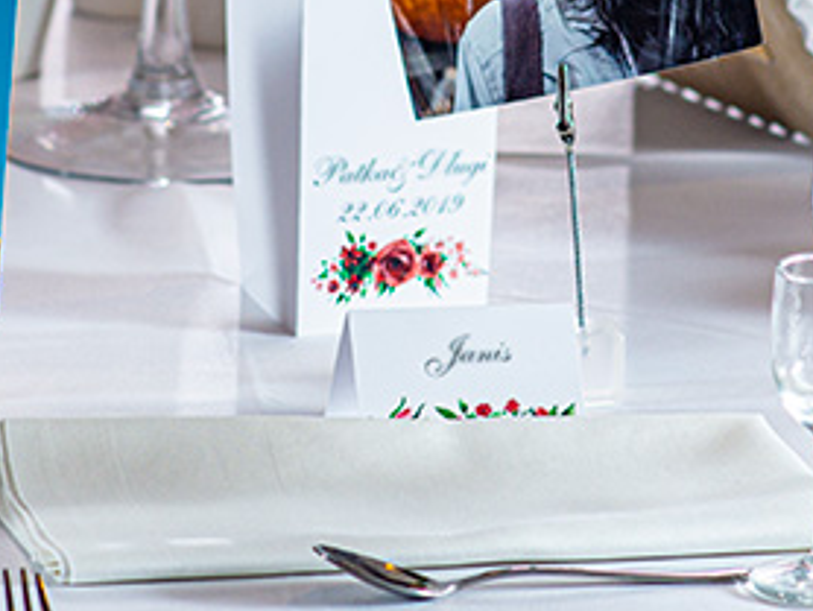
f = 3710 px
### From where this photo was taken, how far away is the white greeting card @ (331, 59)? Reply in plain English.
From where the picture was taken, the white greeting card @ (331, 59) is about 1.31 m away.

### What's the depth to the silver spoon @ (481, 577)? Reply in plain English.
The silver spoon @ (481, 577) is at a depth of 1.11 m.

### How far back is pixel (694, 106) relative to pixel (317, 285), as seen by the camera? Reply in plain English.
Relative to pixel (317, 285), pixel (694, 106) is further back by 0.30 m.

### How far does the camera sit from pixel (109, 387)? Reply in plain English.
Relative to the camera, pixel (109, 387) sits at a depth of 1.27 m.

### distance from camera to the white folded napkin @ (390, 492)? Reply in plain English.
The white folded napkin @ (390, 492) appears at a camera distance of 1.16 m.

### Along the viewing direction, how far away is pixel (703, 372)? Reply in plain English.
The photo places pixel (703, 372) at a depth of 1.29 m.

